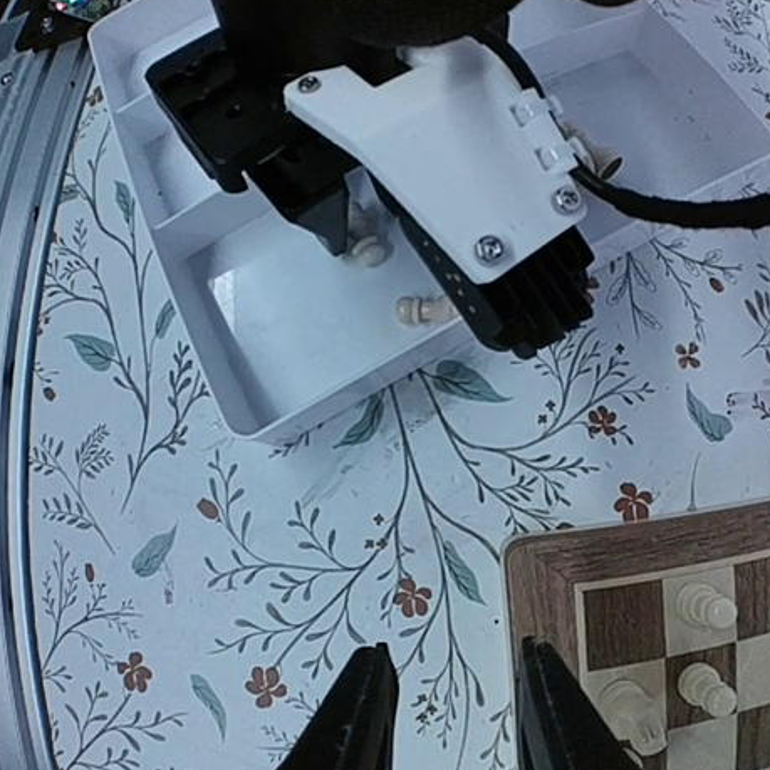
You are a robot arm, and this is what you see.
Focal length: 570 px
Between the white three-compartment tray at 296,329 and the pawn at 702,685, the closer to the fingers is the pawn.
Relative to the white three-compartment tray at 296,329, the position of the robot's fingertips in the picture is lower.
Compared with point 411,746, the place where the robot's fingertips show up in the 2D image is higher.
